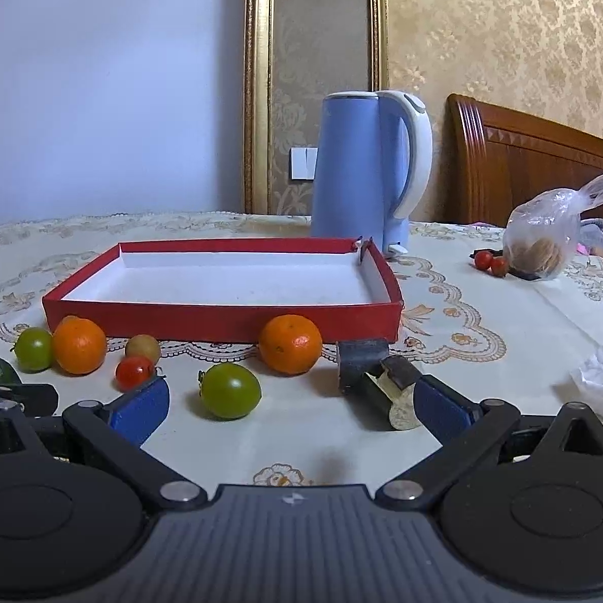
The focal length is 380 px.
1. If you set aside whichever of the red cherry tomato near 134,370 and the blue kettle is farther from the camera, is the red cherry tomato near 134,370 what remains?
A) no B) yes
B)
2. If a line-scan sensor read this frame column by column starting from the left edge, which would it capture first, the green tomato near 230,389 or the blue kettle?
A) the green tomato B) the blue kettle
A)
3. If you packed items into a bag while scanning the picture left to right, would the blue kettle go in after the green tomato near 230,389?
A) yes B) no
A)
